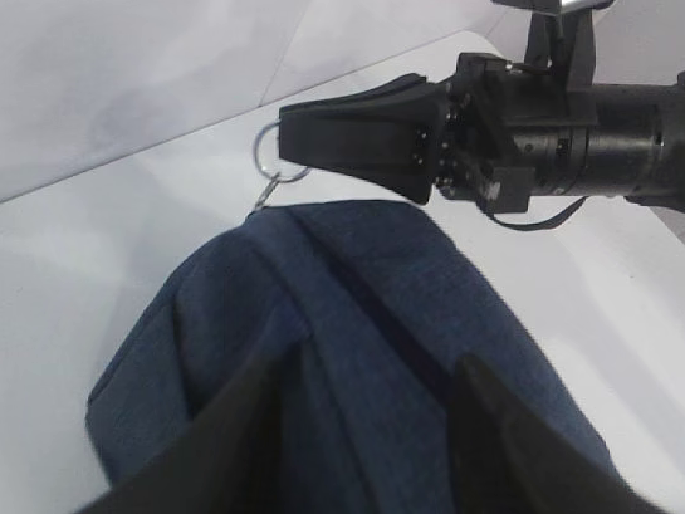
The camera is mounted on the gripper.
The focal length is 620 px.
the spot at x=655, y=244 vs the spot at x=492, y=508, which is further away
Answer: spot at x=655, y=244
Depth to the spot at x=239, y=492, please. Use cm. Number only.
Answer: 8.4
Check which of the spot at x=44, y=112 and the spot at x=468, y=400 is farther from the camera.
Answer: spot at x=44, y=112
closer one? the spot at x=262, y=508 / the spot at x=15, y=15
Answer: spot at x=262, y=508
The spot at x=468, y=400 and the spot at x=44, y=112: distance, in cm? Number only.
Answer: 30.1
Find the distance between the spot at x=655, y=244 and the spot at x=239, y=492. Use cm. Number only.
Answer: 67.5
